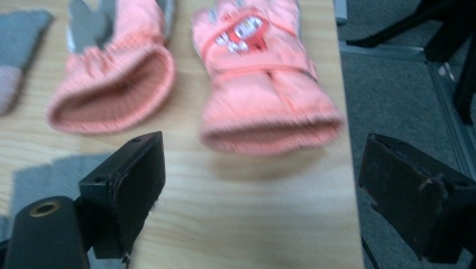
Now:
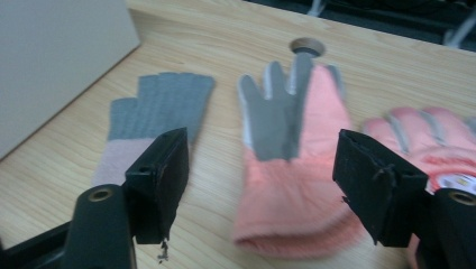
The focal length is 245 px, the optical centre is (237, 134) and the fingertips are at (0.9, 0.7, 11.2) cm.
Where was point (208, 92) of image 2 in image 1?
[43, 25]
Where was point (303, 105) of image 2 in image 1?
[116, 2]
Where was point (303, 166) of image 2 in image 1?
[115, 48]
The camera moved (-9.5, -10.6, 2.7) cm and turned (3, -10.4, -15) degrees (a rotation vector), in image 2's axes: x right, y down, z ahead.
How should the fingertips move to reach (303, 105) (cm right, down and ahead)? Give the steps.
In image 1: (116, 2)
Lens distortion: small
Without the rotation = (116, 2) rotated by (-3, 10.4, 15) degrees = (202, 6)
Disparity in x = 202 - 303 = -101 px
Pixels from centre = 202 - 237 = -35 px
Depth = (focal length · move right - pixels from centre · move ahead) / disparity = (245 · (-9.5) - (-35) · 2.7) / (-101) = (-2327.5 - (-94.5)) / (-101) = -2233 / (-101) = 22.1 cm
Right of the camera = (x - centre x) · depth / focal length = (303 - 237) · 22.1 / 245 = 6.0 cm
Down from the camera = (y - centre y) · depth / focal length = (105 - 134) · 22.1 / 245 = -2.6 cm
Offset = (right, down, depth) - fingertips = (6.0, -2.6, 22.1) - (0.9, 0.7, 11.2) = (5.1, -3.3, 10.9) cm
Between the fingers? no
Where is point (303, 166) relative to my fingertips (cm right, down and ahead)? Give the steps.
In image 1: (115, 48)
Lens distortion: small
Without the rotation = (115, 48) rotated by (-3, 10.4, 15) degrees = (190, 46)
Disparity in y = 46 - 166 = -120 px
Pixels from centre = 46 - 134 = -88 px
Depth = (focal length · move down - pixels from centre · move ahead) / disparity = (245 · (-10.6) - (-88) · 2.7) / (-120) = (-2597 - (-237.6)) / (-120) = -2359.4 / (-120) = 19.7 cm
Right of the camera = (x - centre x) · depth / focal length = (303 - 237) · 19.7 / 245 = 5.3 cm
Down from the camera = (y - centre y) · depth / focal length = (166 - 134) · 19.7 / 245 = 2.6 cm
Offset = (right, down, depth) - fingertips = (5.3, 2.6, 19.7) - (0.9, 0.7, 11.2) = (4.4, 1.9, 8.5) cm
Between the fingers? no
